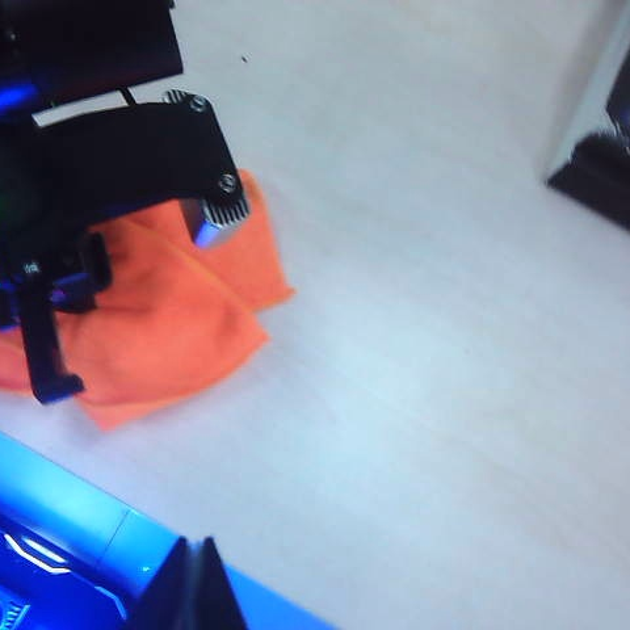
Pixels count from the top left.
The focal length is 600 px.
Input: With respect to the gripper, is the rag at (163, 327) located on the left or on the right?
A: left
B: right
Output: A: left
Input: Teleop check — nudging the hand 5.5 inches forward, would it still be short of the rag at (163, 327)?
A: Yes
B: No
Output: A: Yes
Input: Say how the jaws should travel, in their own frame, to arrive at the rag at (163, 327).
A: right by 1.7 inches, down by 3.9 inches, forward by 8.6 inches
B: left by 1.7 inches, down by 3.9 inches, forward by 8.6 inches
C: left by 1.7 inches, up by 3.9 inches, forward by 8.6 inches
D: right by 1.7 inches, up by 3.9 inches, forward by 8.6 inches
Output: B: left by 1.7 inches, down by 3.9 inches, forward by 8.6 inches
